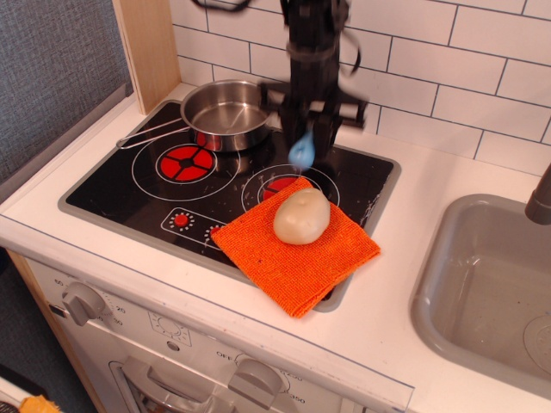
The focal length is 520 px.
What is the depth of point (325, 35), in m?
0.413
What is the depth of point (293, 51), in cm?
42.2
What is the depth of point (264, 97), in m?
0.484
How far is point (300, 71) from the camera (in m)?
0.438
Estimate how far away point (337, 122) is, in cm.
46.7
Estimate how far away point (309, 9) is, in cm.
39.7
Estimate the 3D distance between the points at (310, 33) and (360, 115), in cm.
8.6
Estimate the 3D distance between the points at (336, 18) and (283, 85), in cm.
8.5
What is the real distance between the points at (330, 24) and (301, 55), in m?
0.032
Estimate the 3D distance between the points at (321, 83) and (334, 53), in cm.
3.2
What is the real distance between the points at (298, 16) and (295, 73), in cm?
5.0
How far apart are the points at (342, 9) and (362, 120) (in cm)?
9.4
